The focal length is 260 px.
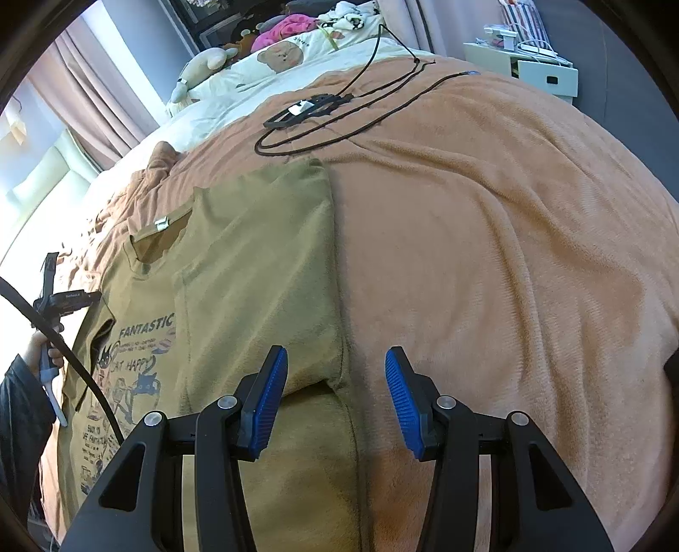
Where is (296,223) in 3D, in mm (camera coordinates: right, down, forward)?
(-26, -42, 191)

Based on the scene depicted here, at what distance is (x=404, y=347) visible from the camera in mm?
127

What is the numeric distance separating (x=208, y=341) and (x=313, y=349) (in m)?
0.08

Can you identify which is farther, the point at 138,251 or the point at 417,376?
the point at 138,251

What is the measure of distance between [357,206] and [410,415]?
0.487 ft

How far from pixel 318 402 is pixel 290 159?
9.45 inches

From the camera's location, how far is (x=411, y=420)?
74 mm

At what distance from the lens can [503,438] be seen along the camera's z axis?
0.194 ft

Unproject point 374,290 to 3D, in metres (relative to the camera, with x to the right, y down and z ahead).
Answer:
(0.023, 0.005, 0.150)

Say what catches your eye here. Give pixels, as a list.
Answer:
- orange-brown blanket (488, 255)
- white nightstand (539, 68)
- olive-brown T-shirt (255, 263)
- black cable coil (314, 111)

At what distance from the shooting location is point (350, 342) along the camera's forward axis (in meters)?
0.14

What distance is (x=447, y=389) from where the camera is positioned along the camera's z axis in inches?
4.29

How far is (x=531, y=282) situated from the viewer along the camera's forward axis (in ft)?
0.38

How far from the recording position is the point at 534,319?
106 millimetres

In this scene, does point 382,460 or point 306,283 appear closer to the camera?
point 382,460

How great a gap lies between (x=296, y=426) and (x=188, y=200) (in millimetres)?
319

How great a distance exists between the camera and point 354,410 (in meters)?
0.12

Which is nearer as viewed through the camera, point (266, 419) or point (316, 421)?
point (266, 419)
